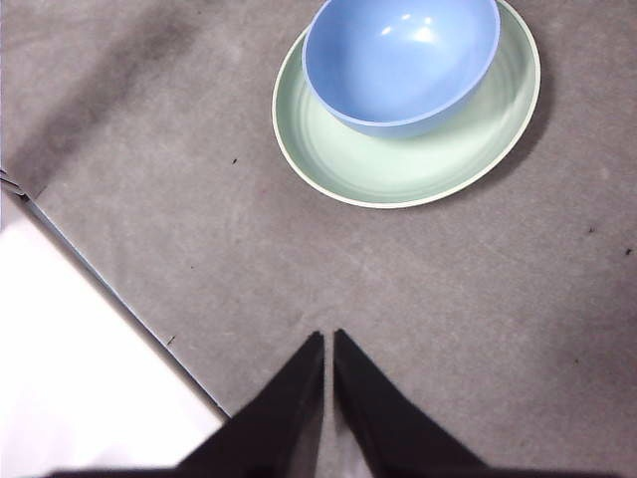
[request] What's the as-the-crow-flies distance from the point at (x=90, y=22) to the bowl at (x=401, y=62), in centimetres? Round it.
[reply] approx. 36 cm
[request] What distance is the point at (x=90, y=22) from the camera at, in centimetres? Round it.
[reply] approx. 50 cm
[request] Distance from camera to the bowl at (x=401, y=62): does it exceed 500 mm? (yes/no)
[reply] no
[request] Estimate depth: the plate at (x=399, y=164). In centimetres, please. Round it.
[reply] approx. 34 cm
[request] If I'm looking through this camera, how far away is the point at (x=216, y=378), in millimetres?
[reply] approx. 336 mm
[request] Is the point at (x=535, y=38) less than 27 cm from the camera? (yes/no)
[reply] no
